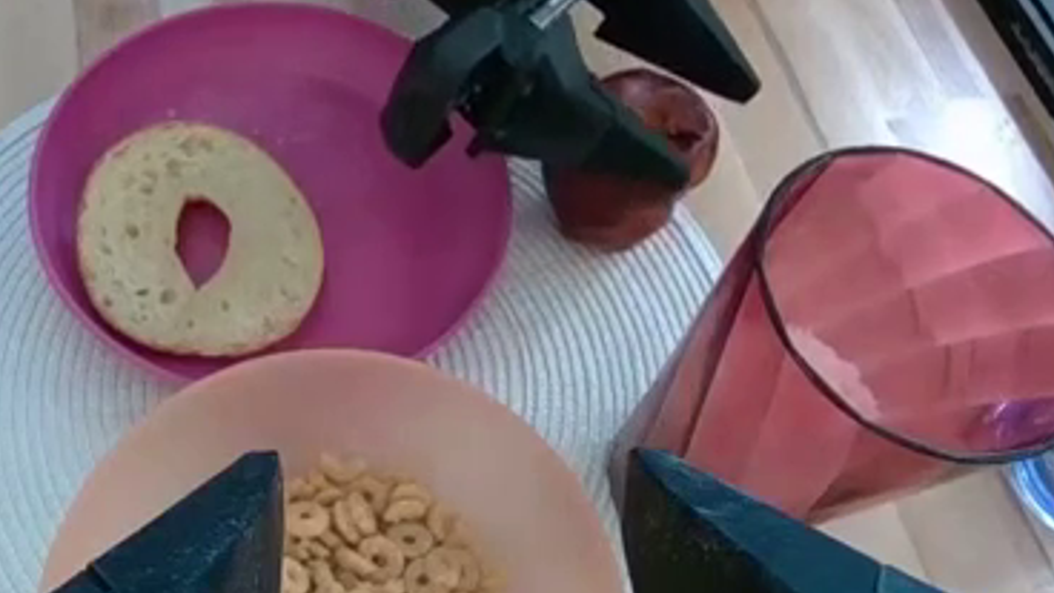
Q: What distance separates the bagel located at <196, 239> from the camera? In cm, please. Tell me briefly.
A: The bagel located at <196, 239> is at a depth of 38.2 cm.
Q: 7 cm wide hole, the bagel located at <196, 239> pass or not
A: no
